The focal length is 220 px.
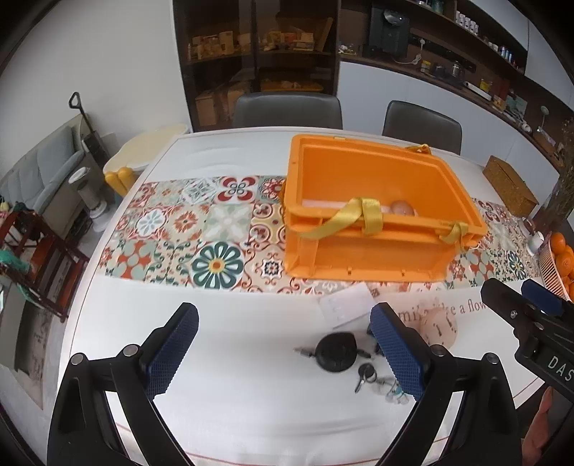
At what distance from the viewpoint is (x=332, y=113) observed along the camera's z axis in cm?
65.7

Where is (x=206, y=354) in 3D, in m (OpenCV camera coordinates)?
(-0.110, 0.156, 0.268)

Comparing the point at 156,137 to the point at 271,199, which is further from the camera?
the point at 156,137

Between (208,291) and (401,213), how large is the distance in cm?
37.4

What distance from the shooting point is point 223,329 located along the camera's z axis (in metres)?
0.293

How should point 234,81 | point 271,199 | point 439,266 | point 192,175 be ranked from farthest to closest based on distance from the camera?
point 234,81
point 192,175
point 271,199
point 439,266

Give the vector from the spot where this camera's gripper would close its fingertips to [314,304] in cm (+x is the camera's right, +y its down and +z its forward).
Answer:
(4.5, 5.5, 18.7)

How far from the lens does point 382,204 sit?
0.422 meters

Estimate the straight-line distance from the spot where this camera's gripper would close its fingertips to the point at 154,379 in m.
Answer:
0.087

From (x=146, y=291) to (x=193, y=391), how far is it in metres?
0.188

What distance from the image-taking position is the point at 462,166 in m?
0.609

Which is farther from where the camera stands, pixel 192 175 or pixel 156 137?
pixel 156 137

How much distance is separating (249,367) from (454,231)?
1.034 feet

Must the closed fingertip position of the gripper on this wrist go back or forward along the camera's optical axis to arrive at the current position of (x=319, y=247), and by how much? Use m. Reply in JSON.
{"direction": "forward", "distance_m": 0.160}

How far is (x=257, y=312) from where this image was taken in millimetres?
310

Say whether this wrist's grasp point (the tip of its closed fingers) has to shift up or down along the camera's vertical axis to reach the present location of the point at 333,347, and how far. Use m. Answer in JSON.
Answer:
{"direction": "down", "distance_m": 0.098}

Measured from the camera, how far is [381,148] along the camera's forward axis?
330 mm

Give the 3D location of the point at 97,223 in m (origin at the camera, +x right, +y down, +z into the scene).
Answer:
(-1.597, -0.172, 1.370)

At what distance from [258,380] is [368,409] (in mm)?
156

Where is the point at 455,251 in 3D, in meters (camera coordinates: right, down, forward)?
(0.244, 0.011, 0.245)

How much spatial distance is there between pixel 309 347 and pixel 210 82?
1.489 meters

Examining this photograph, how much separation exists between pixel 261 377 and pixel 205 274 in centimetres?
18.7

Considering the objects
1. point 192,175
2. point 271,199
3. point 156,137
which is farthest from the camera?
point 156,137

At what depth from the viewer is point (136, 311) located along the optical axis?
30.0 centimetres

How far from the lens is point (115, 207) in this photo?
4.923ft

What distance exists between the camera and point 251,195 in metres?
0.463

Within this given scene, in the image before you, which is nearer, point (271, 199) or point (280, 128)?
point (271, 199)
